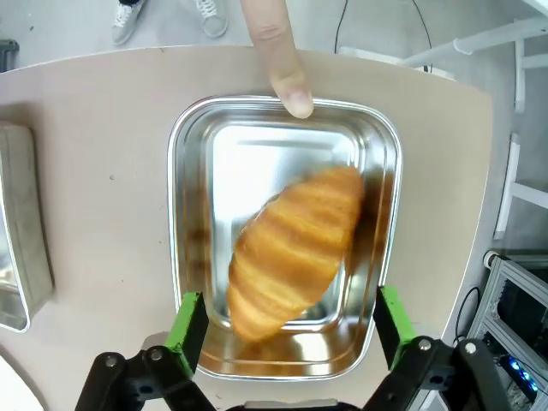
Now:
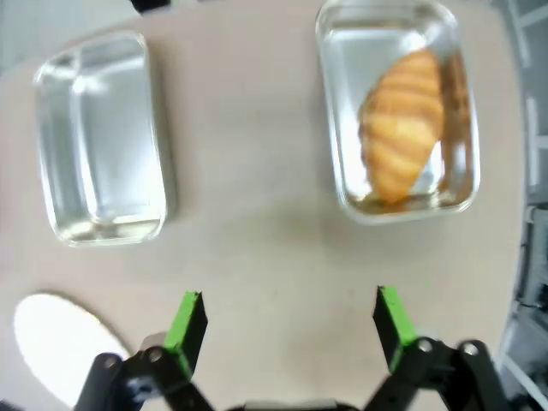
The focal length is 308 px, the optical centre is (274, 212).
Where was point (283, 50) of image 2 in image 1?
[156, 145]
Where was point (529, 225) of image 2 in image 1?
[486, 270]
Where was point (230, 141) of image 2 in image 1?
[97, 243]
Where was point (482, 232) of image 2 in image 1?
[379, 365]
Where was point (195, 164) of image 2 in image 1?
[66, 257]
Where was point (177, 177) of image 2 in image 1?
[52, 264]
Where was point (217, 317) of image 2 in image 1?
hidden
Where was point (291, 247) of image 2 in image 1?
hidden
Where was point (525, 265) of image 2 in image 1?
[474, 307]
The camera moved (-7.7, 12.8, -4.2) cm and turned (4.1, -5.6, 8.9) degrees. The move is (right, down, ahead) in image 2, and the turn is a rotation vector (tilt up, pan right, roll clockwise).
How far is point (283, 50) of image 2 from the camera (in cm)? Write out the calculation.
Same point in image 1: (156, 145)
Lens distortion: too large to triangulate
Depth by eye ≈ 25.6 cm
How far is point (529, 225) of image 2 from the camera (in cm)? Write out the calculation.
Same point in image 1: (486, 270)
Lens distortion: too large to triangulate
Depth by eye ≈ 112.3 cm
